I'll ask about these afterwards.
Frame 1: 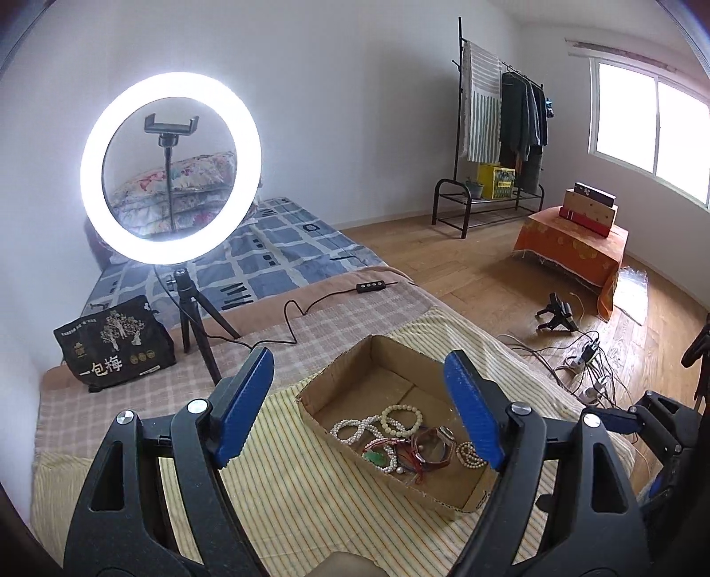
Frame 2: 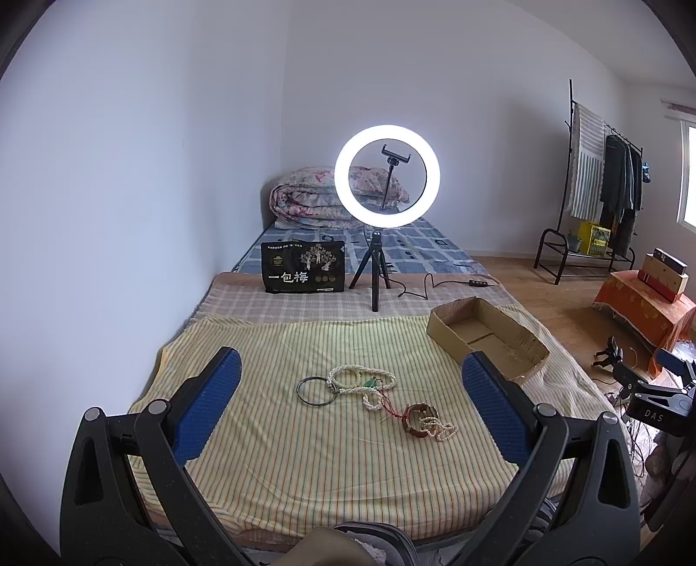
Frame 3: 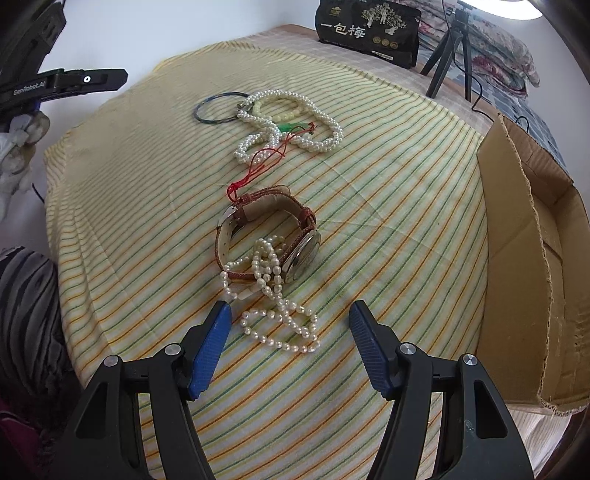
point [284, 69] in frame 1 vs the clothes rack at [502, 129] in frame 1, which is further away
the clothes rack at [502, 129] in frame 1
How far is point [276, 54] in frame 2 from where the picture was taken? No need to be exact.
~1146 mm
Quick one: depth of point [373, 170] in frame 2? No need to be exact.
~1375 mm
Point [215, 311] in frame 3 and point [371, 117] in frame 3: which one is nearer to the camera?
point [215, 311] in frame 3
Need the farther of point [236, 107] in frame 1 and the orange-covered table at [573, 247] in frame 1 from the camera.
the orange-covered table at [573, 247] in frame 1
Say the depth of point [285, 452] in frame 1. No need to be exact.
~298 mm
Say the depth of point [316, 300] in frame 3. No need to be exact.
~121 mm
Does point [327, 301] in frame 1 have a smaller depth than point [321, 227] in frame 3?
no
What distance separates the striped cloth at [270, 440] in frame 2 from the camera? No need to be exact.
~337 mm
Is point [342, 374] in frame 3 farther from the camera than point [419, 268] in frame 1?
no
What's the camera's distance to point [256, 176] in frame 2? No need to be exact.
~1191 mm
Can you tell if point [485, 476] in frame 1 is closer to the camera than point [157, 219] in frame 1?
yes
